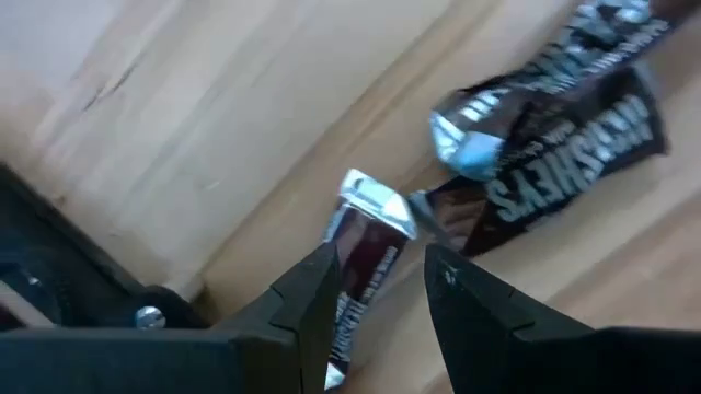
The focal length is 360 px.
**Question:** How far left/right must the TCP travel to sit in line with the silvery wrapper @ [370, 230]?
**Answer:** Left 5 mm

**Question:** Find: distance between gripper tips and the dark brown candy bar @ [602, 135].
**Answer:** 72 mm

**Question:** Using the camera on my hand, how far up or down is the silvery wrapper @ [370, 230] from where I point?
**Answer:** Up 9 mm

